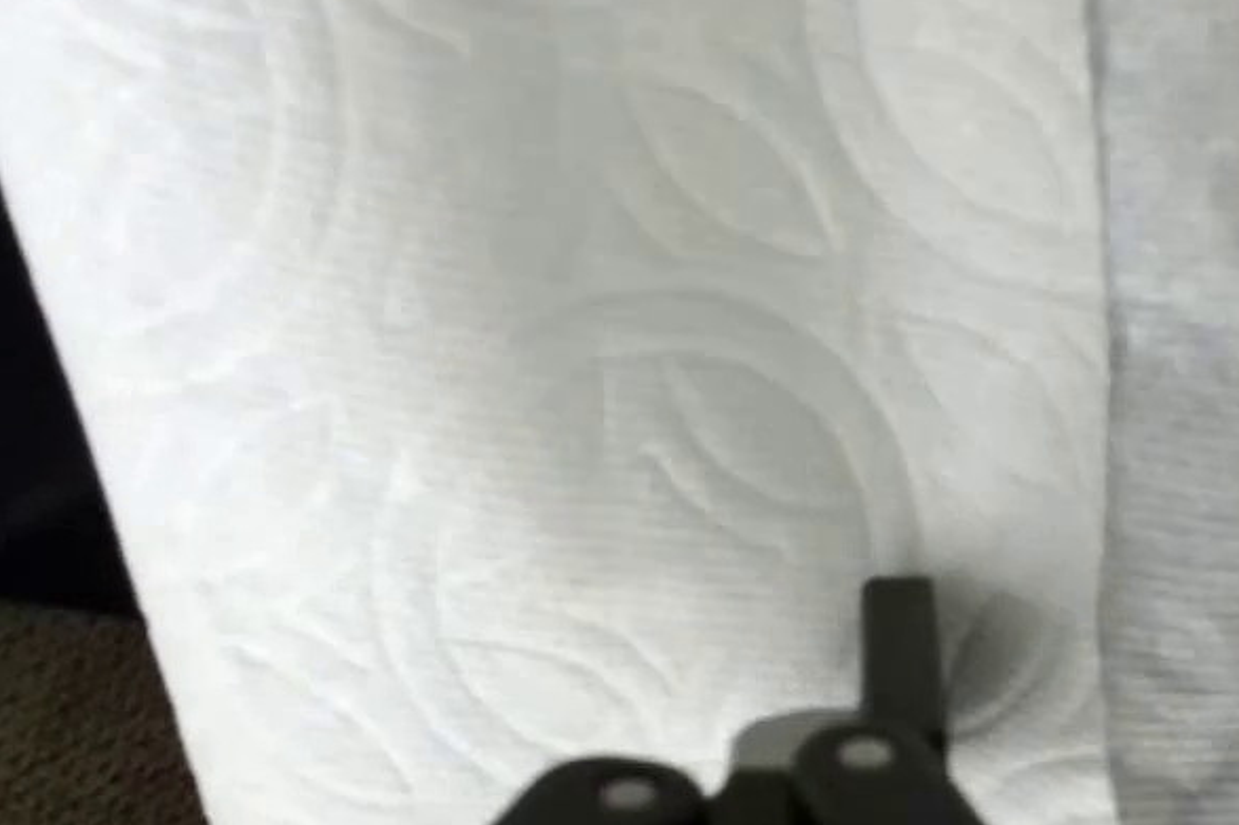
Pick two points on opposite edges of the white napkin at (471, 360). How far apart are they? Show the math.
Physical size ≈ 10.1 cm
Endpoints: (79, 390), (1099, 313)
Apparent size = sqrt((1099 - 79)^2 + (390 - 313)^2) = 1023 px
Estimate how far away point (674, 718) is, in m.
0.16
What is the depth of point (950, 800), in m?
0.12
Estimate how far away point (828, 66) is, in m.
0.14
